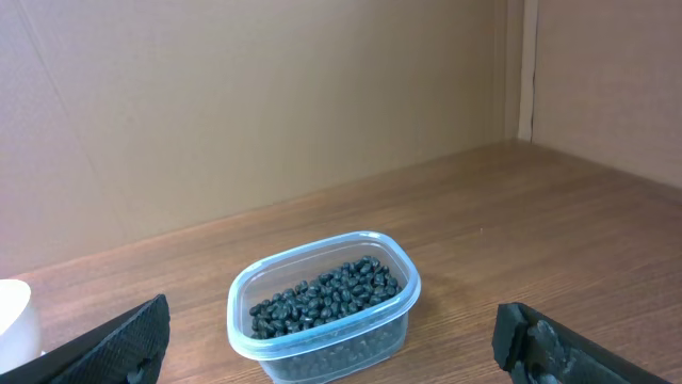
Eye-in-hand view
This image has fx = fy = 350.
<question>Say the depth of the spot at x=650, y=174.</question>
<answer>49.3 cm</answer>
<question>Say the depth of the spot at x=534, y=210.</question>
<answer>46.5 cm</answer>
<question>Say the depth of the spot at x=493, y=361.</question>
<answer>28.0 cm</answer>
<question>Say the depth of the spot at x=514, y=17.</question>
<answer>62.4 cm</answer>
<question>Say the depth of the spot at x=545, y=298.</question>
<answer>32.9 cm</answer>
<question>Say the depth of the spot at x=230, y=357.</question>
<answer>33.2 cm</answer>
